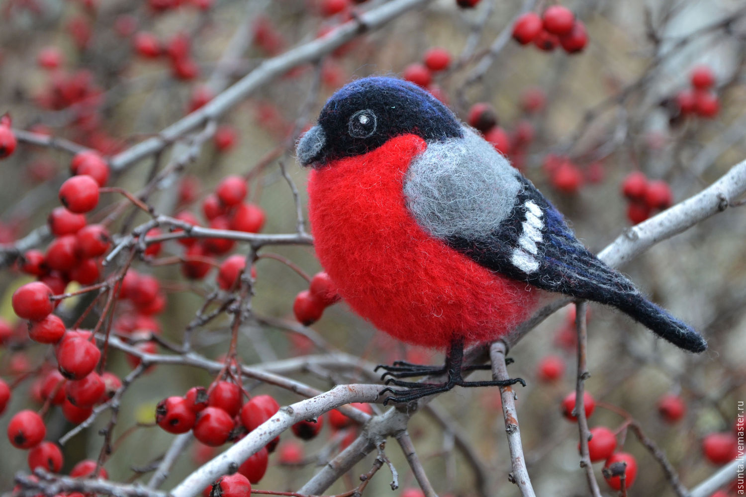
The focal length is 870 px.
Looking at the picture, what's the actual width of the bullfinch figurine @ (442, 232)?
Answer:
around 7.2 centimetres
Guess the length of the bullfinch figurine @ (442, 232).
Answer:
around 12.2 centimetres
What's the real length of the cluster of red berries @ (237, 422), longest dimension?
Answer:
around 5.8 centimetres
